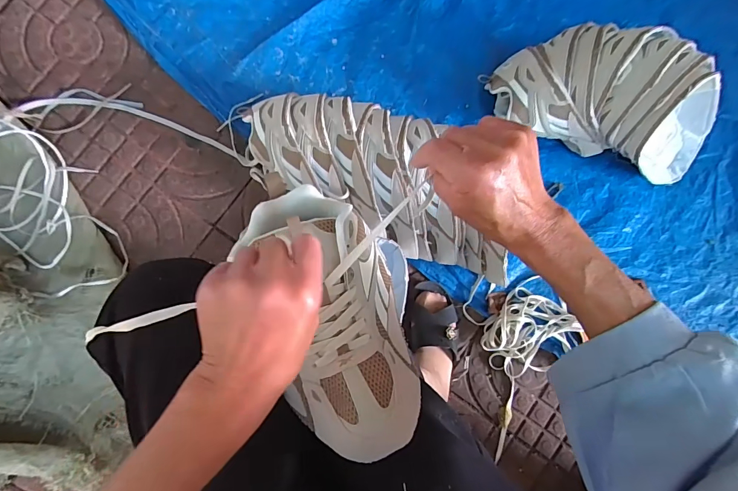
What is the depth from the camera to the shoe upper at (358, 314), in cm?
35.2
